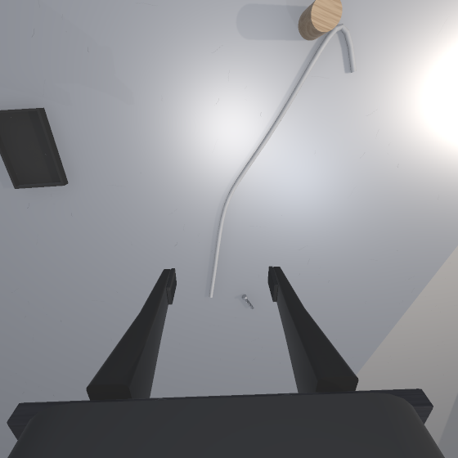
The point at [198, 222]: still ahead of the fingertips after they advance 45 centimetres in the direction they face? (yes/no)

no

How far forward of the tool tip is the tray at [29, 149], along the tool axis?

23.2 centimetres.

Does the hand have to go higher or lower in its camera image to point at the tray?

Shift up.

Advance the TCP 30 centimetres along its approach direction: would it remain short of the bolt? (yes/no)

no

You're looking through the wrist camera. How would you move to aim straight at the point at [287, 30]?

7.7 centimetres right and 15.3 centimetres up to line up with the point at [287, 30].

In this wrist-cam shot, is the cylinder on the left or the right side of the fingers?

Right for the cylinder.

